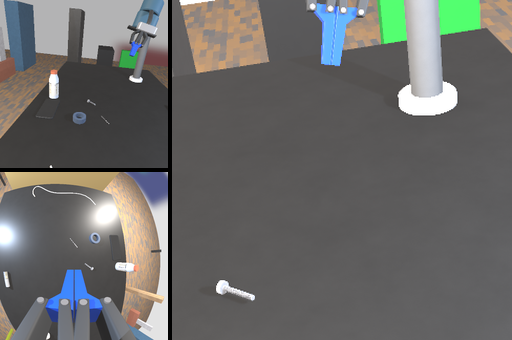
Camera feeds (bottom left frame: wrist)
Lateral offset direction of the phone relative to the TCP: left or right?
right
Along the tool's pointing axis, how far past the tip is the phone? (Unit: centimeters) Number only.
31.4
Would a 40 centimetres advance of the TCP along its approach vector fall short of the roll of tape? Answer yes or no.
no
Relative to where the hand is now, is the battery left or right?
left
